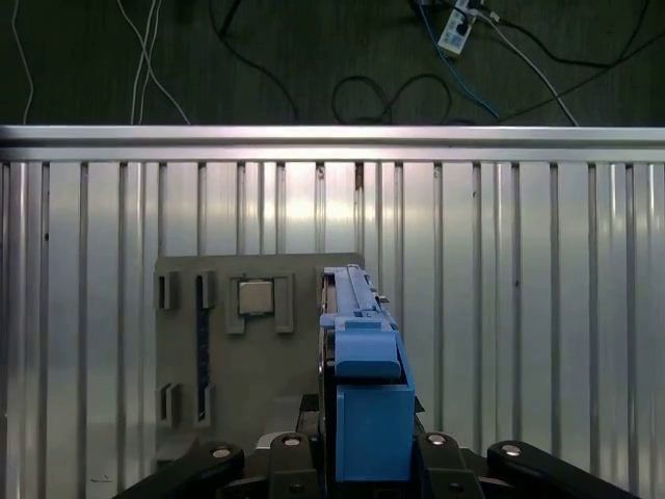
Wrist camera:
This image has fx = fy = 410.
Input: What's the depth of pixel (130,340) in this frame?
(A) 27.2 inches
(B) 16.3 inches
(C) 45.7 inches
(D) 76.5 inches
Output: (B)
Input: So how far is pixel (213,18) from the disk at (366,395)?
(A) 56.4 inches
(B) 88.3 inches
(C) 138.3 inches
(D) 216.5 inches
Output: (A)
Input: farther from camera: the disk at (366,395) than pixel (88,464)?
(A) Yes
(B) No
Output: (B)
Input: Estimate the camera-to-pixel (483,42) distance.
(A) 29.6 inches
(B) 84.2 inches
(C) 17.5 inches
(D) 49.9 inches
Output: (D)
